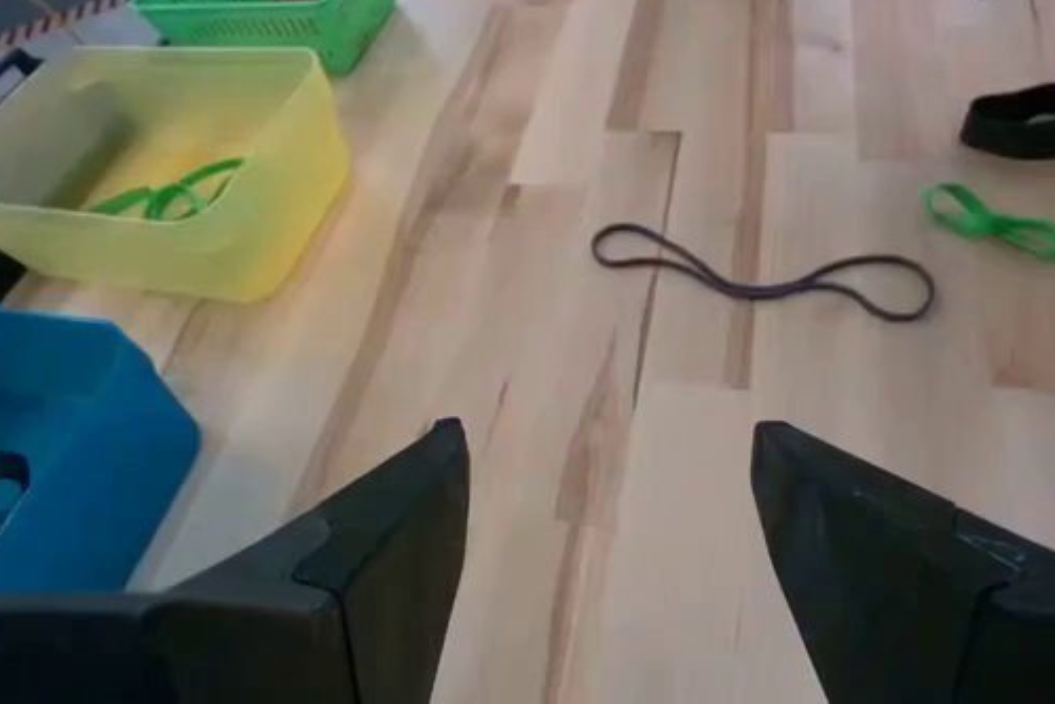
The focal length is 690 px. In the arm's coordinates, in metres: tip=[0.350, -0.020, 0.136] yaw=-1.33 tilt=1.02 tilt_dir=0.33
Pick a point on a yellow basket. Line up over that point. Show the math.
Yellow basket: pixel (125, 115)
Going straight down, the gripper lands at: (647, 657)
Gap right in the picture ~ -0.296 m
Gap up in the picture ~ 0.314 m
Picture right, in the arm's axes = (cos(yaw), sin(yaw)) = (cos(-1.33), sin(-1.33)) = (0.238, -0.971)
Picture up, in the arm's axes = (-sin(yaw), cos(yaw)) = (0.971, 0.238)
Move = gap right * picture right + gap up * picture up = -0.296 * (0.238, -0.971) + 0.314 * (0.971, 0.238) = (0.234, 0.362) m
Goal = tip + move = (0.350, -0.020) + (0.234, 0.362) = (0.584, 0.342) m
Length of the move = sqrt(0.234**2 + 0.362**2) = 0.431 m
Lined up already (within 0.02 m)? 0.431 >= 0.02, so no
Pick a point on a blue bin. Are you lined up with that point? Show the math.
Blue bin: pixel (30, 385)
Going straight down, the gripper lands at: (647, 657)
Gap right in the picture ~ -0.281 m
Gap up in the picture ~ 0.125 m
Picture right, in the arm's axes = (cos(yaw), sin(yaw)) = (cos(-1.33), sin(-1.33)) = (0.238, -0.971)
Picture up, in the arm's axes = (-sin(yaw), cos(yaw)) = (0.971, 0.238)
Move = gap right * picture right + gap up * picture up = -0.281 * (0.238, -0.971) + 0.125 * (0.971, 0.238) = (0.054, 0.303) m
Goal = tip + move = (0.350, -0.020) + (0.054, 0.303) = (0.404, 0.283) m
Length of the move = sqrt(0.054**2 + 0.303**2) = 0.308 m
Lined up (within 0.02 m)? 0.308 >= 0.02, so no
